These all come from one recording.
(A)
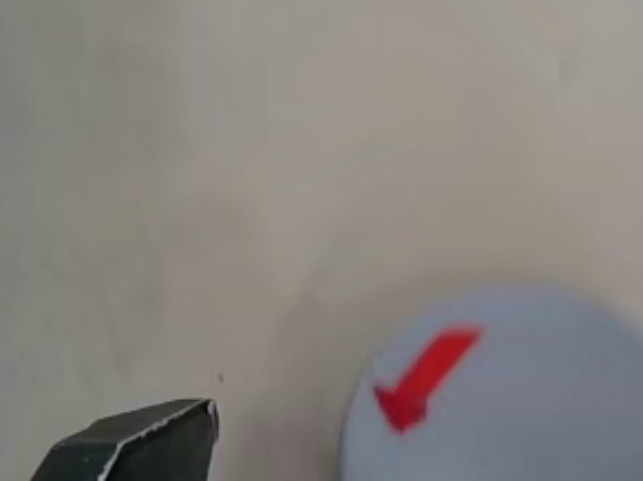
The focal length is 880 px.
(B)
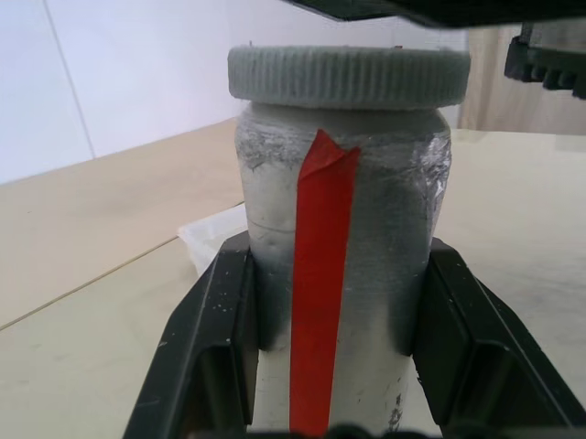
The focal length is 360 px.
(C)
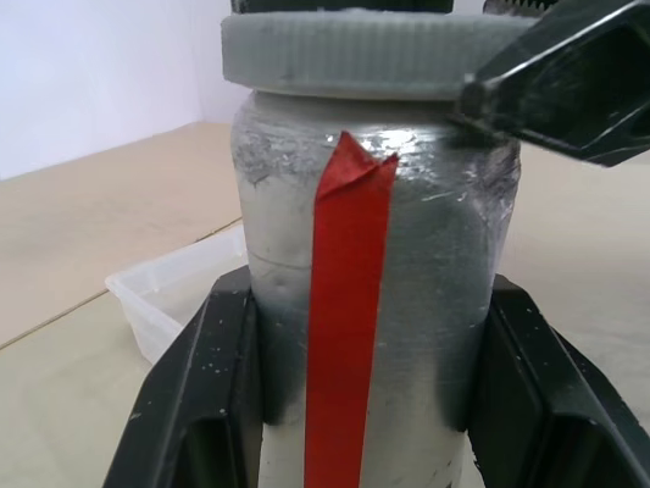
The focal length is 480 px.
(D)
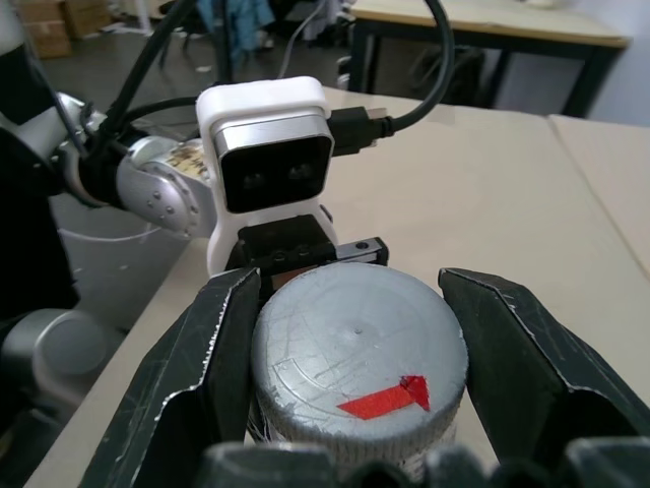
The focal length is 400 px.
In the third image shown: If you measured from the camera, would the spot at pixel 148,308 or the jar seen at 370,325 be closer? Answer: jar seen at 370,325
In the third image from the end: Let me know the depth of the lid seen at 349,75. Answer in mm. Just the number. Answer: 58
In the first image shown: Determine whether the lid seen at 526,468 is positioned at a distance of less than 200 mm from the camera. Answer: Yes.
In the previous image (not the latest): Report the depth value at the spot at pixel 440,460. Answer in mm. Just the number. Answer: 83
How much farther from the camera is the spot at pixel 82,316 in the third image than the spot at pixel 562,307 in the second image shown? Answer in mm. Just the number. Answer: 76
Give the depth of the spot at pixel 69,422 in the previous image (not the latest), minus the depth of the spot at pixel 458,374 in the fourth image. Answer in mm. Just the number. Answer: 130
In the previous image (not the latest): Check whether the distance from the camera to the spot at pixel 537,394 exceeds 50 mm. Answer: Yes.
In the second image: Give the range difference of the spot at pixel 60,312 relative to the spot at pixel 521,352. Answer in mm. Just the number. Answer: 185
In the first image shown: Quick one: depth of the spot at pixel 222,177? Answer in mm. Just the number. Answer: 141
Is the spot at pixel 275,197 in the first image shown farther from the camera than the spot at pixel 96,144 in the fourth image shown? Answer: No.
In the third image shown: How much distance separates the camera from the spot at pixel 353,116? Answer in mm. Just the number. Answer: 61
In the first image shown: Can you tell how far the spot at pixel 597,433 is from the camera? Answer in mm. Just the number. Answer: 113
